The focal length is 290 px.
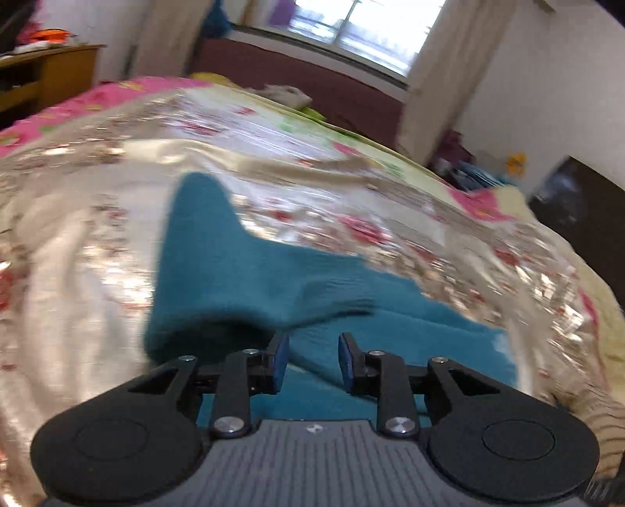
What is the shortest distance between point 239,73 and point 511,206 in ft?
6.028

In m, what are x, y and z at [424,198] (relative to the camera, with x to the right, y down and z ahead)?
(0.334, -0.221, 0.825)

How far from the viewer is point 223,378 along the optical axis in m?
0.081

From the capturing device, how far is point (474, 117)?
5.760ft

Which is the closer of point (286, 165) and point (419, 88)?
point (286, 165)

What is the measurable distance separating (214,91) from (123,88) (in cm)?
39.0

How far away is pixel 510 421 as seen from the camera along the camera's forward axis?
0.052 metres

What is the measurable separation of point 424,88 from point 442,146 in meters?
0.434

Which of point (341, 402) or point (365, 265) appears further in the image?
point (365, 265)

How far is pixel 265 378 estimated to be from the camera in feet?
0.320

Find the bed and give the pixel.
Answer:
[351, 129]

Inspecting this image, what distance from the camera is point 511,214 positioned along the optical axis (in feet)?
3.282

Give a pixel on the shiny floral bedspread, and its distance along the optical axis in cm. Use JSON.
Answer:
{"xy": [78, 233], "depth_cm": 22.3}

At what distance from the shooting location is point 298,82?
1658 millimetres

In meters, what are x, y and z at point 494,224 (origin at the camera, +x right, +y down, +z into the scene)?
(0.657, -0.171, 0.914)

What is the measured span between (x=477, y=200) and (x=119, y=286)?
4.408 ft

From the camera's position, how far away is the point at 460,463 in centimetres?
4.3

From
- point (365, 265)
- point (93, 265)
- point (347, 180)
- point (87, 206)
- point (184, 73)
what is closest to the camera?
point (93, 265)

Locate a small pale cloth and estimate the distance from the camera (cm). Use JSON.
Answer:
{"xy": [284, 93], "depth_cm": 147.8}

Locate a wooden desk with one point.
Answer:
(51,74)

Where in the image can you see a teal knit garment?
(250,281)

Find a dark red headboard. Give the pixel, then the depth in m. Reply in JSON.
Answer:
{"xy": [312, 78], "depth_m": 1.656}

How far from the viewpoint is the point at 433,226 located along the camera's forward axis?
2.199 ft
